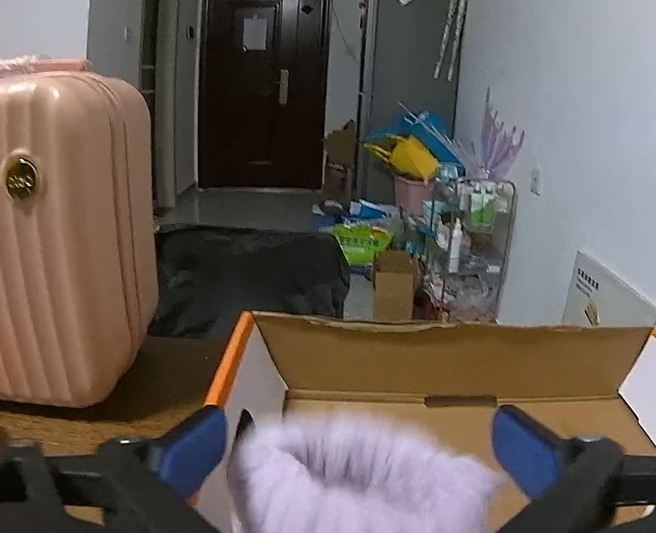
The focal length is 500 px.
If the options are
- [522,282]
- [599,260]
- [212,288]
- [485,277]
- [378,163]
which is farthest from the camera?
[378,163]

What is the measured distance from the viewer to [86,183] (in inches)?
10.62

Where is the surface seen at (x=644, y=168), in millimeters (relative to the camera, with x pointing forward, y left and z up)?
(1001, -751, 245)

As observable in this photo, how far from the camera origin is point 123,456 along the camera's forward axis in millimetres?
90

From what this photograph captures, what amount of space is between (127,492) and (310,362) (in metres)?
0.28

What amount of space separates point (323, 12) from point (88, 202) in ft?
14.50

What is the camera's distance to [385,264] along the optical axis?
7.045 feet

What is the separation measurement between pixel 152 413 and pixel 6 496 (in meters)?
0.27

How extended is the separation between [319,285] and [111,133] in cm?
81.9

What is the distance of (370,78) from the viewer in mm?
2635

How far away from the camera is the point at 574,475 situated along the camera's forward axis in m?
0.08

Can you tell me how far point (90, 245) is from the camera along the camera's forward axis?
28.3 cm

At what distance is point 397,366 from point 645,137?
1.03m

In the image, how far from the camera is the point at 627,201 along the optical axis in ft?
3.55

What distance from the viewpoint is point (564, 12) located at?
1354 mm

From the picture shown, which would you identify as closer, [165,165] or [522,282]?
[522,282]

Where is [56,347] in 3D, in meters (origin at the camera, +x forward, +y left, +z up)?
(0.291, 0.180, -0.051)

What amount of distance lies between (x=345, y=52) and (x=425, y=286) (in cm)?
290.6

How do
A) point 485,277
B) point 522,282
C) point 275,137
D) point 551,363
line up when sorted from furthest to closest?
point 275,137 > point 485,277 > point 522,282 > point 551,363

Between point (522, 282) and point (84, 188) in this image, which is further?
point (522, 282)

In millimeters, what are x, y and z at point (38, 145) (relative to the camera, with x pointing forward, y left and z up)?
(247, 168, 71)

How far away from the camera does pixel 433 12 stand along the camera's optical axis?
2.51 m

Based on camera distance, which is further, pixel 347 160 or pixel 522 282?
pixel 347 160
